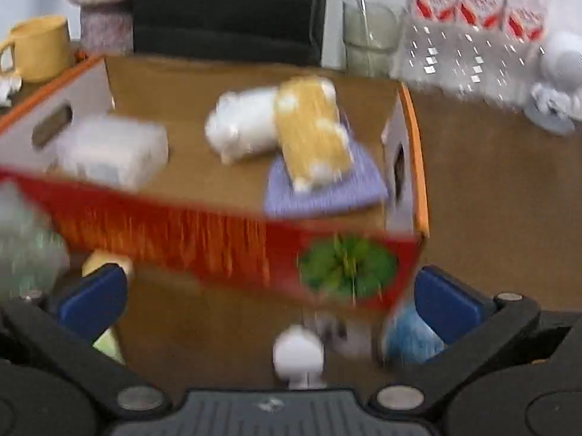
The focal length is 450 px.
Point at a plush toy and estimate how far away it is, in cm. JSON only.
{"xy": [316, 143], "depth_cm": 34.7}
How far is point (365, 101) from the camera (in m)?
0.427
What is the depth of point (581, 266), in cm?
30.0
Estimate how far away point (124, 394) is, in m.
0.056
